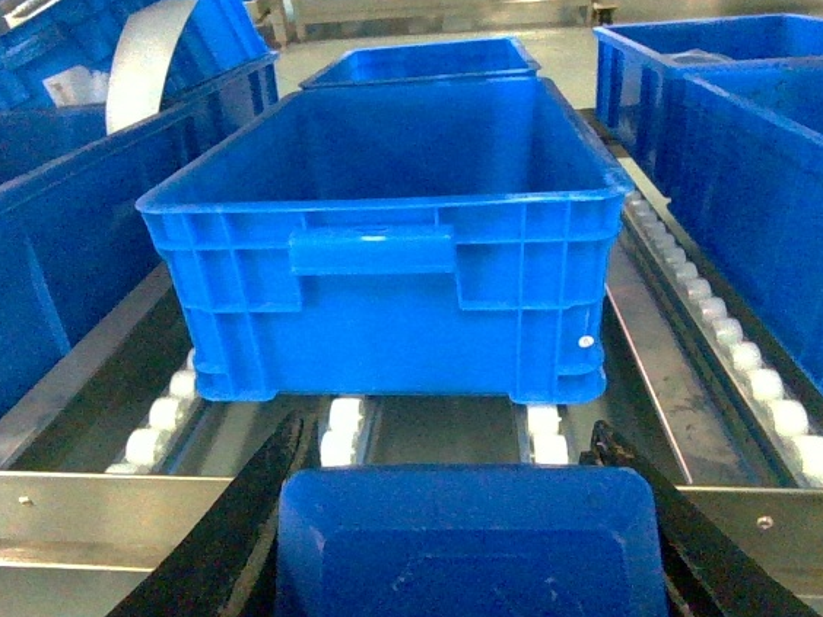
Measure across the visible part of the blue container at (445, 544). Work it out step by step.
Physical span: about 4.3 cm
Endpoints: (279, 544), (658, 544)
Span in pixels = 658 - 279 = 379 px
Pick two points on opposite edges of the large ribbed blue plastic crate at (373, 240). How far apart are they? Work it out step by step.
Physical span: about 29.9 cm
Endpoints: (155, 240), (612, 240)
Span in pixels = 612 - 155 = 457 px
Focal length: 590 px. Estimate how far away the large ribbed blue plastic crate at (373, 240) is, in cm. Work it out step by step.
Distance from the camera = focal length * physical span / span in pixels = 590 * 29.9 / 457 = 38.6 cm
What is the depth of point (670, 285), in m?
0.614
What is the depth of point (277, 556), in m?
0.061
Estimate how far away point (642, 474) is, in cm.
7.8
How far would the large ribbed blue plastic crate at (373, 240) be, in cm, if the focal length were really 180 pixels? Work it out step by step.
Distance from the camera = focal length * physical span / span in pixels = 180 * 29.9 / 457 = 11.8 cm
